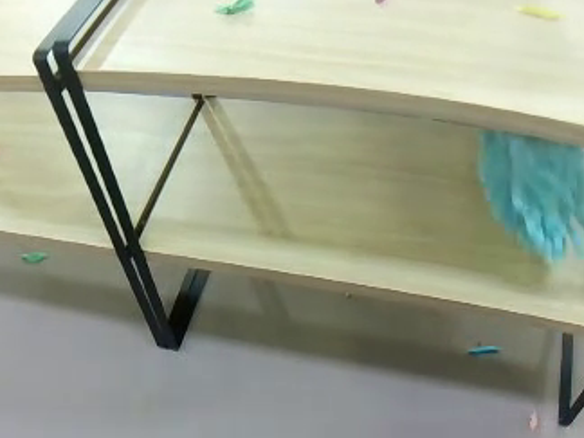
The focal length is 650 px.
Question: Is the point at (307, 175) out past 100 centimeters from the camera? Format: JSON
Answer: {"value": false}

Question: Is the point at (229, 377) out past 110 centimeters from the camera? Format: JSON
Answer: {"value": false}

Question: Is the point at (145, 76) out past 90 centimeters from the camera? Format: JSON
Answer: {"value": false}

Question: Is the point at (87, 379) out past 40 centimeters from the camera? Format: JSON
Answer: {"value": true}

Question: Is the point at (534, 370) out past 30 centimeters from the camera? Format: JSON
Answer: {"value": true}

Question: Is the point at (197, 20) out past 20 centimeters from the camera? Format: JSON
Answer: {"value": true}

